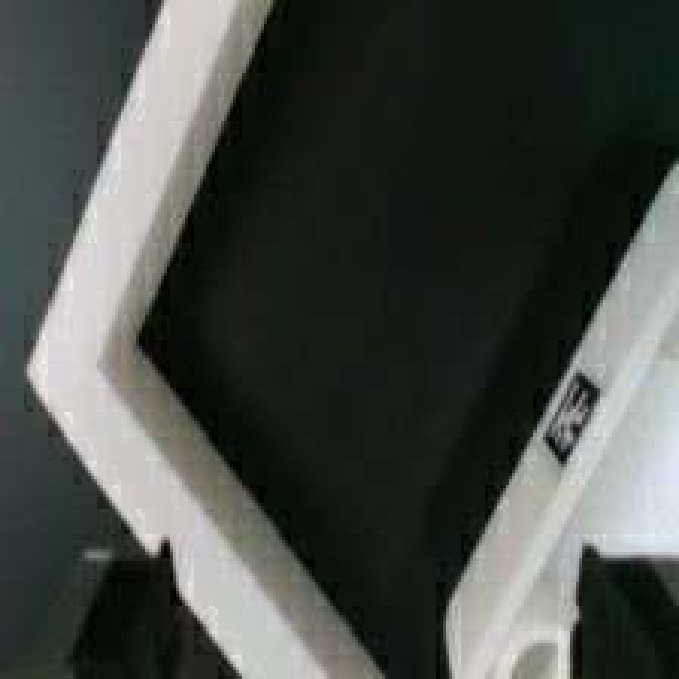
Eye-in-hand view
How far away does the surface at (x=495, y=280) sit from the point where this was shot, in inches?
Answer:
7.4 inches
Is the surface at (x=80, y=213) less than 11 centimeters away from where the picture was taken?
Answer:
nope
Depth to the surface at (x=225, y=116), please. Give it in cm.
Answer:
19.0 centimeters
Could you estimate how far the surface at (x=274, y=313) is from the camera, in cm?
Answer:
19.6 centimeters
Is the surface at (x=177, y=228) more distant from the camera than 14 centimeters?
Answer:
yep
